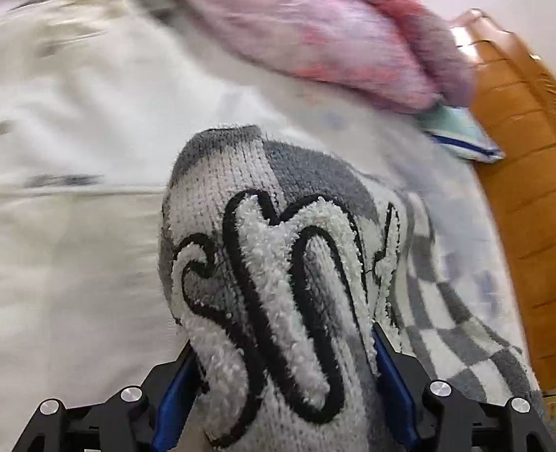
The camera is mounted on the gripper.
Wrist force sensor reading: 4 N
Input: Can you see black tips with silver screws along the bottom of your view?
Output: Yes, I can.
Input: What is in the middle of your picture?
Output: A bunched-up knitted garment.
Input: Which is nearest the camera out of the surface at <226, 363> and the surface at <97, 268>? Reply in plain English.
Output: For the surface at <226, 363> versus the surface at <97, 268>, closer to the camera is the surface at <226, 363>.
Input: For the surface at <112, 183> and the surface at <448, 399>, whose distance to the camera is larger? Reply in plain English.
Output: Comparing how far the surface at <112, 183> and the surface at <448, 399> are from the camera, the farther is the surface at <112, 183>.
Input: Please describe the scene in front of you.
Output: A bunched grey knitted garment with black-outlined white lettering is close to my black gripper fingers. It rests over a pale surface that looks like rumpled fabric. Blurry in the background are a pinkish patterned bundle and a brown wooden-looking edge.
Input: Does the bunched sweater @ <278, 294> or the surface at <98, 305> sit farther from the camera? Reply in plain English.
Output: Comparing the surface at <98, 305> and the bunched sweater @ <278, 294>, the more distant object is the surface at <98, 305>.
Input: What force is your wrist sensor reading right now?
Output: My wrist force sensor is reading 4 N.
